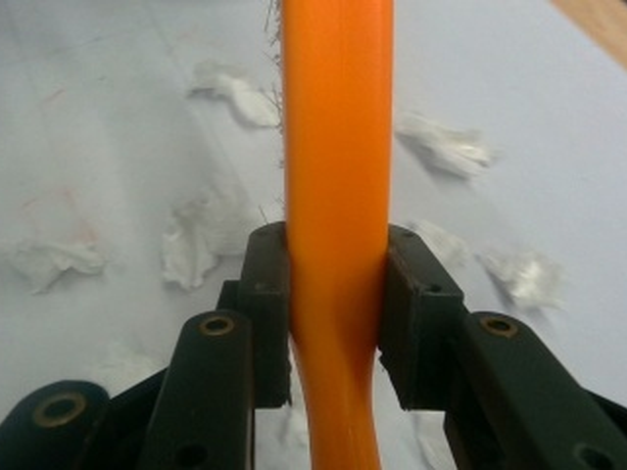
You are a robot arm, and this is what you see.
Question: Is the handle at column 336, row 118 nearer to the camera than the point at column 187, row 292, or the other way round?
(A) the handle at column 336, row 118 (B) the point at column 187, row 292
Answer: A

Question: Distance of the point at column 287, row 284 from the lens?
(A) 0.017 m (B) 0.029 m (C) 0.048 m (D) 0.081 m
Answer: D

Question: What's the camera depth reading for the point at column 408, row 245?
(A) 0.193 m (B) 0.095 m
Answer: B

